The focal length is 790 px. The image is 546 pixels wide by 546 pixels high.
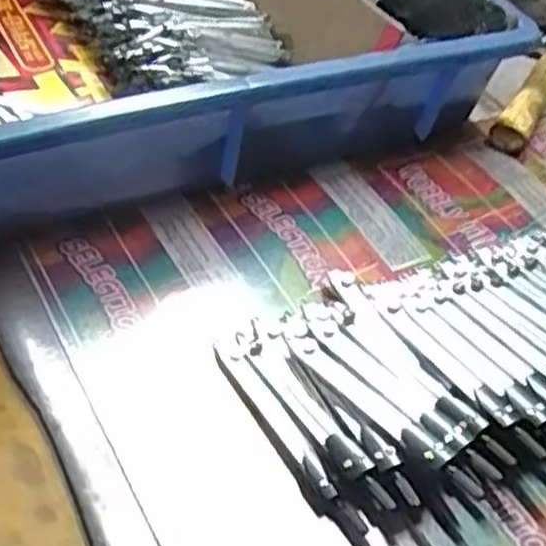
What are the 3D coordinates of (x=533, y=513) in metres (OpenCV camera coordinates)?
(0.115, 0.108, 0.360)

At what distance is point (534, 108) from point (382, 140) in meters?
0.119

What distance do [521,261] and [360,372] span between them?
0.451 feet

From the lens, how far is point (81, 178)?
1.311 feet

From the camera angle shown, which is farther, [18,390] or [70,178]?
[70,178]

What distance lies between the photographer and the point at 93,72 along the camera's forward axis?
20.27 inches

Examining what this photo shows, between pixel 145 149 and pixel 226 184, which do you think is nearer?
pixel 145 149

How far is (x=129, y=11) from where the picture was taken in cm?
49.5

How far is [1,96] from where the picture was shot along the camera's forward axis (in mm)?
488

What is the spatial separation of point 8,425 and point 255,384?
11.6cm

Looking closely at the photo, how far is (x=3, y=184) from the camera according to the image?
372 mm

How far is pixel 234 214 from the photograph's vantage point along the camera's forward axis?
0.459 metres

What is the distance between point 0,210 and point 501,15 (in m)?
0.328

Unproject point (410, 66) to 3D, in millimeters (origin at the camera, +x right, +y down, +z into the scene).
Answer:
(78, -118, 462)

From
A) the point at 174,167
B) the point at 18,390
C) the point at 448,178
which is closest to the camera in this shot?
the point at 18,390

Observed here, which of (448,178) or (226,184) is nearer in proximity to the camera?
(226,184)

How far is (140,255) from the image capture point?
0.425 meters

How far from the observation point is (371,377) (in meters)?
0.368

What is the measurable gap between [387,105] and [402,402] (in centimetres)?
21.0

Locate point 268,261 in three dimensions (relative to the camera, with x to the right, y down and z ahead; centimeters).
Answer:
(-0.3, -0.6, 44.1)

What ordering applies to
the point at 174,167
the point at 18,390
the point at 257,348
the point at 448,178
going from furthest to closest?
1. the point at 448,178
2. the point at 174,167
3. the point at 257,348
4. the point at 18,390

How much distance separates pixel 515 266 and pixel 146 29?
261mm

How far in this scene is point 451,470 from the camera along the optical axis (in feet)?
1.079
